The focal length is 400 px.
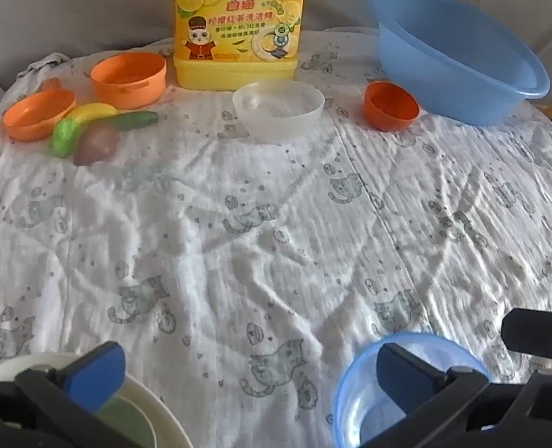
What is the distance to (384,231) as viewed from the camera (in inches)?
13.09

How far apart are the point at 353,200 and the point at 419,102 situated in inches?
8.63

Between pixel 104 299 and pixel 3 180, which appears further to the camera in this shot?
pixel 3 180

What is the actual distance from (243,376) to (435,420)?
17.8 centimetres

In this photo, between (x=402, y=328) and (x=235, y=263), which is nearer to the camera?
(x=402, y=328)

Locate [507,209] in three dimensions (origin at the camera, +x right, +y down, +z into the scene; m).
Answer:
(0.248, -0.019, 0.371)

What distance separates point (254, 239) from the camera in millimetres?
309

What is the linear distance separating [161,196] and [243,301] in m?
0.125

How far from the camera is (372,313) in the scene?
0.274 metres

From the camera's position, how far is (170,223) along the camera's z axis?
0.311m

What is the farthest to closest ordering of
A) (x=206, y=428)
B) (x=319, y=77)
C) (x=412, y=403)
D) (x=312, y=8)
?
1. (x=312, y=8)
2. (x=319, y=77)
3. (x=206, y=428)
4. (x=412, y=403)

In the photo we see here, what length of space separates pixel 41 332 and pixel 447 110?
1.638 feet

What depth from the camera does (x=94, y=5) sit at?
0.481 meters

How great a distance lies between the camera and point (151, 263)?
0.284m

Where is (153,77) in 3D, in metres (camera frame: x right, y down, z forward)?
(-0.134, -0.166, 0.407)

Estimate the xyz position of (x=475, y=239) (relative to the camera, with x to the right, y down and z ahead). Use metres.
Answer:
(0.188, 0.012, 0.338)

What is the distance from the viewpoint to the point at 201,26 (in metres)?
0.400

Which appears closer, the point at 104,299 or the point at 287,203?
the point at 104,299

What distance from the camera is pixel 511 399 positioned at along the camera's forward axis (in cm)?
7.8

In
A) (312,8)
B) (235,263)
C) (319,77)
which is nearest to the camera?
(235,263)

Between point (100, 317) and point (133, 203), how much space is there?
11.2 centimetres

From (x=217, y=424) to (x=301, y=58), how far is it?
0.462m

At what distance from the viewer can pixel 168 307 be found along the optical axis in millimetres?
260
